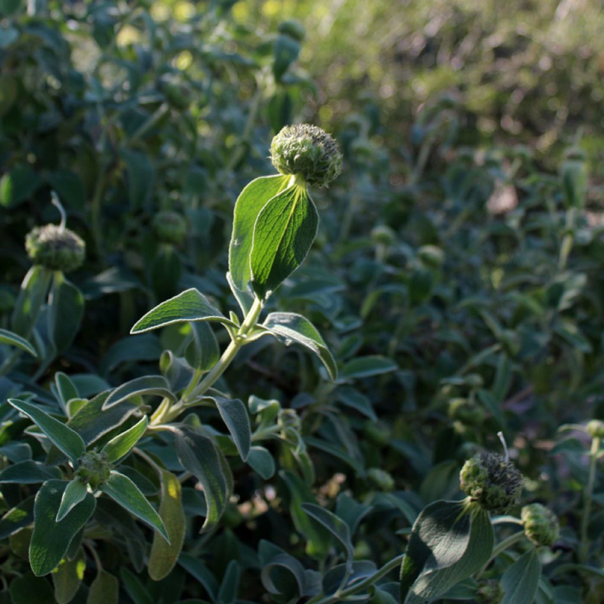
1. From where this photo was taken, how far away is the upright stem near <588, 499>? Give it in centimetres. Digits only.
71
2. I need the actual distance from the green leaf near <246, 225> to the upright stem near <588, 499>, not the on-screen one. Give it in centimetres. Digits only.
32
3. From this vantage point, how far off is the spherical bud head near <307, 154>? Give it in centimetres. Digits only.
50
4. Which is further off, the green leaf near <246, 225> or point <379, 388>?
point <379, 388>
